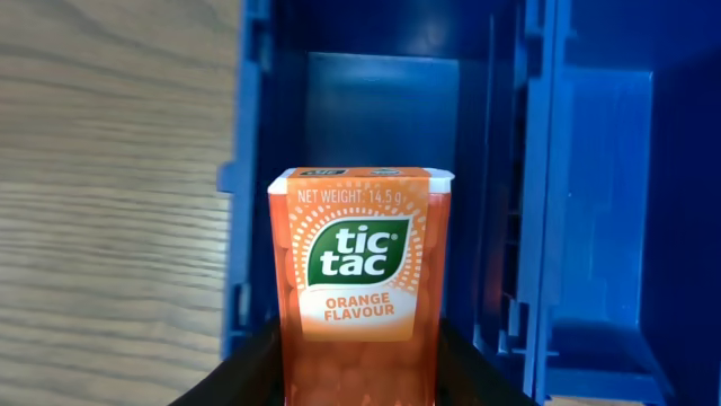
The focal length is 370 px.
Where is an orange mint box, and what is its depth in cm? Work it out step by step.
Location: (361, 281)
Edges: (277, 287), (440, 285)
Size in the image = √((440 - 277)² + (287 - 285)²) = 163 px
Real size ≈ 3.6 cm
Depth = focal length × real size / size in the image = 370 × 3.6 / 163 = 8.2 cm
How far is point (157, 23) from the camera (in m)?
0.206
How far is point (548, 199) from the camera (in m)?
0.115
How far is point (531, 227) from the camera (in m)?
0.116
